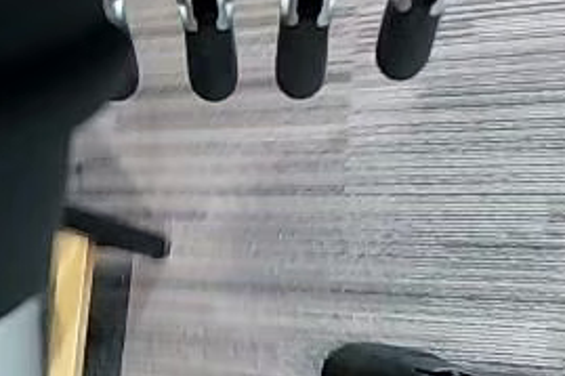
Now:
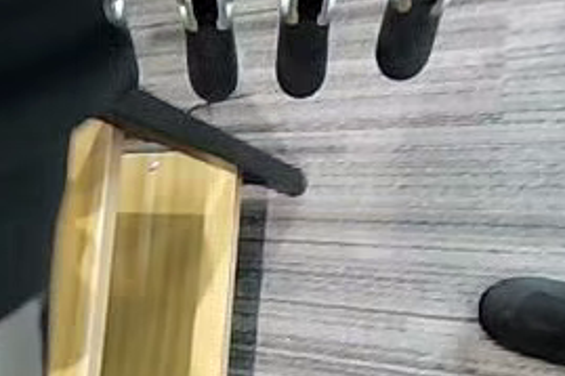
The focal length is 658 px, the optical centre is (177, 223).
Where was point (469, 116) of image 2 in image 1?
[315, 188]
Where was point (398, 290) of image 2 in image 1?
[251, 354]
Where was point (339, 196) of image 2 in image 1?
[199, 260]
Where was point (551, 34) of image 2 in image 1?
[386, 115]
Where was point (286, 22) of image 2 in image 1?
on the gripper
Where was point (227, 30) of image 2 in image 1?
on the gripper
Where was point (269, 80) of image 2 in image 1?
[138, 147]
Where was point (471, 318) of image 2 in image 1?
out of view
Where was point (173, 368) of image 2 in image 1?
out of view
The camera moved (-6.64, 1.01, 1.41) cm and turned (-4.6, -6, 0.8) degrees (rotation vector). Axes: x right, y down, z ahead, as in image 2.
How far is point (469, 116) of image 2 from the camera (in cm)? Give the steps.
Match in image 1: (315, 188)
Lens distortion: small
With the camera's turn undone = (315, 188) rotated by (4.6, 6, -0.8) degrees = (389, 130)
Parallax in x = 389 − 469 = -80 px
Pixels from centre = 389 − 177 = 212 px
Depth = (focal length × move right − pixels from centre × move ahead) / parallax = (658 × (-6.64) − 212 × 1.41) / (-80) = (-4369.12 − 298.92) / (-80) = -4668.04 / (-80) = 58.4 cm
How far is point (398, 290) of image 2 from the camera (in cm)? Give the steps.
Match in image 1: (251, 354)
Lens distortion: small
With the camera's turn undone = (251, 354) rotated by (4.6, 6, -0.8) degrees = (322, 300)
Parallax in x = 322 − 398 = -76 px
Pixels from centre = 322 − 177 = 145 px
Depth = (focal length × move right − pixels from centre × move ahead) / parallax = (658 × (-6.64) − 145 × 1.41) / (-76) = (-4369.12 − 204.45) / (-76) = -4573.57 / (-76) = 60.2 cm
